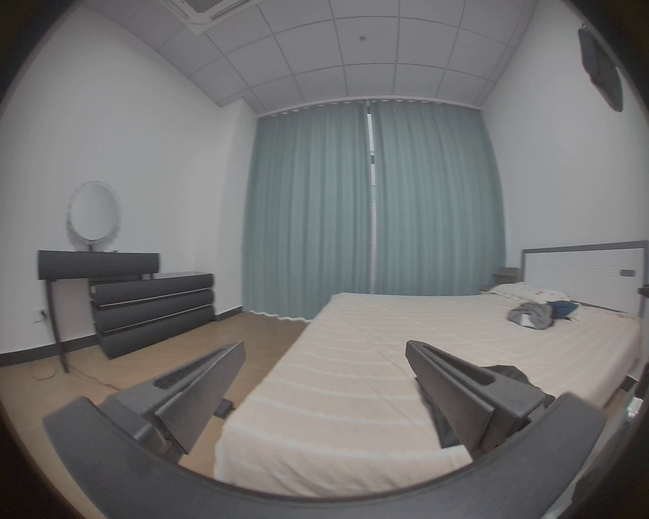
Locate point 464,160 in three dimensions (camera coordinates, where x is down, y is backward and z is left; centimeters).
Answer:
(-120.7, -159.3, -171.6)

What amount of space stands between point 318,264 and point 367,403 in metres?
1.703

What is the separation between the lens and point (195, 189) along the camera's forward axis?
5.844 feet

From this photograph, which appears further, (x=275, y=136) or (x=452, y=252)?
(x=275, y=136)

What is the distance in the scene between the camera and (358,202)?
1.890 metres

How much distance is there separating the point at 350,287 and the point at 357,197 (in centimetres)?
101.2

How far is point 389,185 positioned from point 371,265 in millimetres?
918

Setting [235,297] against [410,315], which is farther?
[235,297]

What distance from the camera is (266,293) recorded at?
6.974 ft

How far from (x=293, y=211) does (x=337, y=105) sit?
1.646m

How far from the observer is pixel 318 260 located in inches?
78.21

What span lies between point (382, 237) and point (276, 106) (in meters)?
2.422

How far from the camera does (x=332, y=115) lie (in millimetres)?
1955

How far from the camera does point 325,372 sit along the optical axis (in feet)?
1.421

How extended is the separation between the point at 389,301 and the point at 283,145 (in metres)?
2.309

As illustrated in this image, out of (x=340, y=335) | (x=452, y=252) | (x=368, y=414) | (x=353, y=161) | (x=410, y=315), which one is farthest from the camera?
(x=353, y=161)

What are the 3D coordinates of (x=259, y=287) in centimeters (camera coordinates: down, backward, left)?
(34.7, -214.7, 80.9)

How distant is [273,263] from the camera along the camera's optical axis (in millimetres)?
2106

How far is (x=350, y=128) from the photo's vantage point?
1902mm

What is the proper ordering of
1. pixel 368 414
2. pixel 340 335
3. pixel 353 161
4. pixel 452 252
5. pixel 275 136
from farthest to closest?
pixel 275 136
pixel 353 161
pixel 452 252
pixel 340 335
pixel 368 414

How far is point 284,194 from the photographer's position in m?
2.091

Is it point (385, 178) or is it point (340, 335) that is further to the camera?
point (385, 178)

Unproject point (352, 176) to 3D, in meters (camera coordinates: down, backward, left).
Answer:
(-0.963, -1.901, -0.336)
